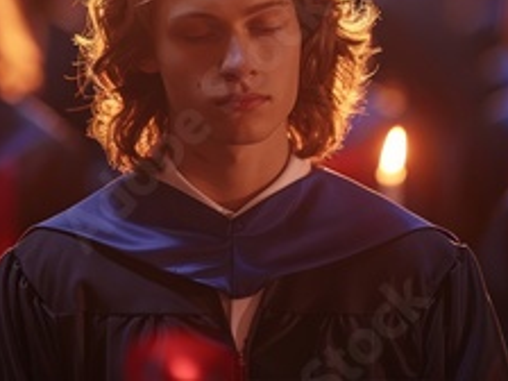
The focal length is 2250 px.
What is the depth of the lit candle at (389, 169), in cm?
534.8
